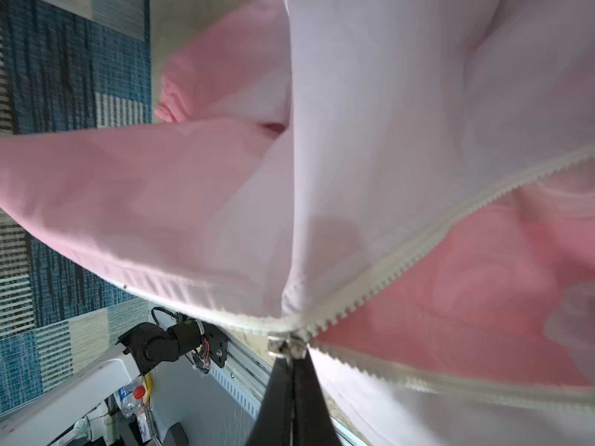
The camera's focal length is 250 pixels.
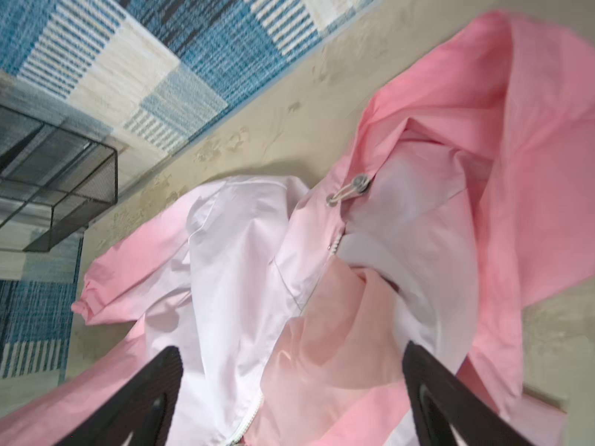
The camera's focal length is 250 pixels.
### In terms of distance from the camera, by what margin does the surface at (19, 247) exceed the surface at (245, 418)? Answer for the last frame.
39.6 centimetres

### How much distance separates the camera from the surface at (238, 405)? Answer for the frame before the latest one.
51.2 centimetres

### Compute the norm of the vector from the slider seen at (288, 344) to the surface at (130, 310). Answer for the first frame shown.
86.3 centimetres

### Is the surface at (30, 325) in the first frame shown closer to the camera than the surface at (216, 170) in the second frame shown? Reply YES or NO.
NO

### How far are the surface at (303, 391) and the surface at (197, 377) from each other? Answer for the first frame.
66.9 centimetres

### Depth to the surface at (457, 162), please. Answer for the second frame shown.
22.3 centimetres

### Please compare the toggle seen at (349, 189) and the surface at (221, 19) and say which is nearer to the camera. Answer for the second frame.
The toggle seen at (349, 189)

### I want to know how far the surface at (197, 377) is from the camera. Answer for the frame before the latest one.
61.2 centimetres

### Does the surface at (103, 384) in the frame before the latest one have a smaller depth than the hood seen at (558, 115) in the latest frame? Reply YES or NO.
NO

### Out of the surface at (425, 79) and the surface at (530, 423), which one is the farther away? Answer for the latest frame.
The surface at (425, 79)

